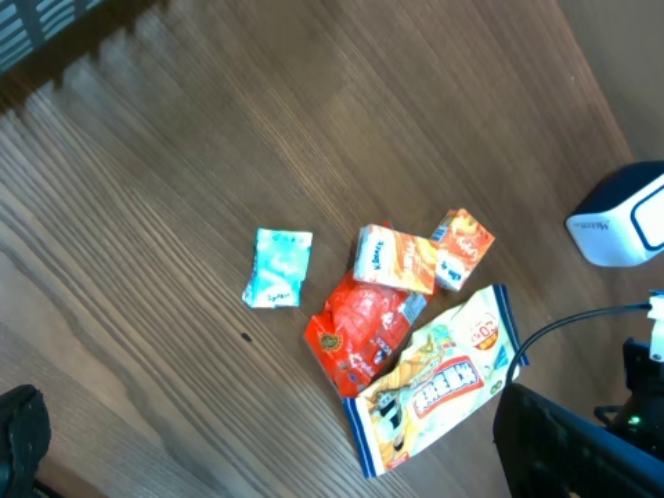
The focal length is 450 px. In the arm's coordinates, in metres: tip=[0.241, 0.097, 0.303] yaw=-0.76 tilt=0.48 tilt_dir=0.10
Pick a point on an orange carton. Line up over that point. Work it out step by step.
Orange carton: at (462, 240)
Where the gripper would land: (154, 252)
Offset right in the picture ~ 0.310 m
Offset up in the picture ~ 0.009 m
Picture right, in the arm's axes = (cos(yaw), sin(yaw)) = (cos(-0.76), sin(-0.76)) = (0.725, -0.689)
Picture up, in the arm's axes = (-sin(yaw), cos(yaw)) = (0.689, 0.725)
Move = offset right * picture right + offset up * picture up = 0.310 * (0.725, -0.689) + 0.009 * (0.689, 0.725) = (0.231, -0.207) m
Goal = tip + move = (0.241, 0.097) + (0.231, -0.207) = (0.472, -0.110) m
Length of the move = sqrt(0.231**2 + (-0.207)**2) = 0.310 m
Lined up before moving (within 0.02 m)? 0.310 >= 0.02, so no
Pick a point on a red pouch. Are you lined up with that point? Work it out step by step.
Red pouch: at (358, 329)
Where the gripper would land: (154, 252)
Offset right in the picture ~ 0.186 m
Offset up in the picture ~ -0.074 m
Picture right, in the arm's axes = (cos(yaw), sin(yaw)) = (cos(-0.76), sin(-0.76)) = (0.725, -0.689)
Picture up, in the arm's axes = (-sin(yaw), cos(yaw)) = (0.689, 0.725)
Move = offset right * picture right + offset up * picture up = 0.186 * (0.725, -0.689) + (-0.074) * (0.689, 0.725) = (0.084, -0.182) m
Goal = tip + move = (0.241, 0.097) + (0.084, -0.182) = (0.325, -0.085) m
Length of the move = sqrt(0.084**2 + (-0.182)**2) = 0.200 m
Lined up (within 0.02 m)? 0.200 >= 0.02, so no
